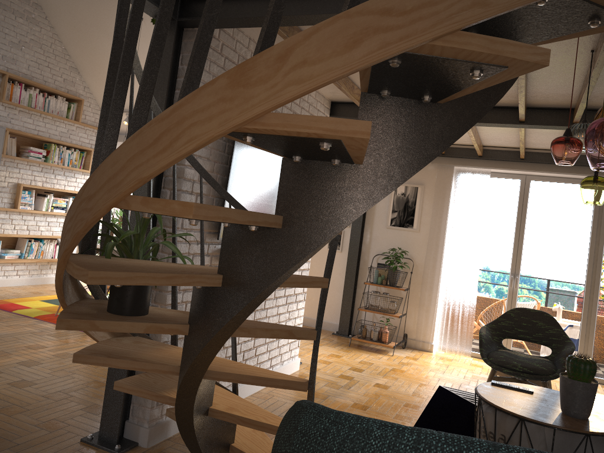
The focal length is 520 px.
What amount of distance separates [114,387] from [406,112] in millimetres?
1979

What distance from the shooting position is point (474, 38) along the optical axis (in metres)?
1.17

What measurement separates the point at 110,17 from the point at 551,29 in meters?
6.36

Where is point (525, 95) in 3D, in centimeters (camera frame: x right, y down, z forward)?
(156, -76, 365)

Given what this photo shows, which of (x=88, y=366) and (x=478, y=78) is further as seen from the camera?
(x=88, y=366)

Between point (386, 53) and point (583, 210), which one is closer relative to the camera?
point (386, 53)

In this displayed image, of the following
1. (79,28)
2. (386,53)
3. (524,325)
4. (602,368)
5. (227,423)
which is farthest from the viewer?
(79,28)

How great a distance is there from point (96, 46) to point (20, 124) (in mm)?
1442

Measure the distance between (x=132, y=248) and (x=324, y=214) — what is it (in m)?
0.91

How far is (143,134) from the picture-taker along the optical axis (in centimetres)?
134

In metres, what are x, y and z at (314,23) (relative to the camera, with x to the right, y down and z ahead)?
(0.06, -0.93, 2.68)

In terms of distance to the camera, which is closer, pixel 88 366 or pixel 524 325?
pixel 88 366

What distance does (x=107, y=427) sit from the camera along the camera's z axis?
2.84 m

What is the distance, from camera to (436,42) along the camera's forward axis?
1.17 m

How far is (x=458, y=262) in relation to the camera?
614cm

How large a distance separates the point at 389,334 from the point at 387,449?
5.68 meters

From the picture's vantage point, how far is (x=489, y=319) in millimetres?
6260

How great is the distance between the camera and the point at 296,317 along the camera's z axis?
15.3ft

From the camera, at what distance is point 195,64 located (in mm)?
1373

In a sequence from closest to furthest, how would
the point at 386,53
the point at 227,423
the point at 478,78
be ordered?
the point at 386,53 → the point at 478,78 → the point at 227,423

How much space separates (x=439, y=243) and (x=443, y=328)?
3.29 feet

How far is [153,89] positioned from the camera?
1508 millimetres

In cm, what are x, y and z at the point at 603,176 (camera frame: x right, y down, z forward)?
(330, -31, 572)
